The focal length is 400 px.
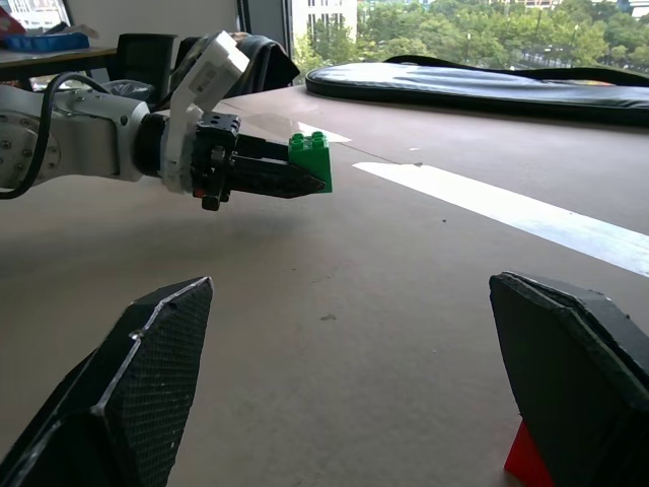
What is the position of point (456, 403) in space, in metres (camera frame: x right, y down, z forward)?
(0.065, 0.075, 0.187)

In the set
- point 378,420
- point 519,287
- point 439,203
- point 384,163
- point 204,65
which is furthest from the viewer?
point 384,163

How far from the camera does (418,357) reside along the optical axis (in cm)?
21.2

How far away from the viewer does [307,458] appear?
16.8 cm

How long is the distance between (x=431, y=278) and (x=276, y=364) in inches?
4.77

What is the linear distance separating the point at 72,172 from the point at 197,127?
0.10 meters

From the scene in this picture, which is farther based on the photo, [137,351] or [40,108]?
[40,108]

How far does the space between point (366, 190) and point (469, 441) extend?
0.27 m

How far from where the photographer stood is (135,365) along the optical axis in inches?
2.52

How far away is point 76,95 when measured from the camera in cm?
29.7

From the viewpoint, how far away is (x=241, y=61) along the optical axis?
282 mm

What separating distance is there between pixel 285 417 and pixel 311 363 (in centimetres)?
3.3

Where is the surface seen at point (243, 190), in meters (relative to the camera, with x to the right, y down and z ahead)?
(-0.059, -0.042, 0.319)

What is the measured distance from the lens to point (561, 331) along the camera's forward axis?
70 mm

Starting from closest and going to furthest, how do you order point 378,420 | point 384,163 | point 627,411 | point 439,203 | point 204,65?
1. point 627,411
2. point 378,420
3. point 204,65
4. point 439,203
5. point 384,163

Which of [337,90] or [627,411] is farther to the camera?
[337,90]

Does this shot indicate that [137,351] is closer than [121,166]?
Yes

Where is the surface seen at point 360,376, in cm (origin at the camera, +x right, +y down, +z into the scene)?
(2.1, 6.8, 20.3)

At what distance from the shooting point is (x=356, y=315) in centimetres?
24.2

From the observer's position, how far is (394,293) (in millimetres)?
257

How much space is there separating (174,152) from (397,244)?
178 mm

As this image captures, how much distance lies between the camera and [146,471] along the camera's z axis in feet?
0.22

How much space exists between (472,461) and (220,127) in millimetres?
258
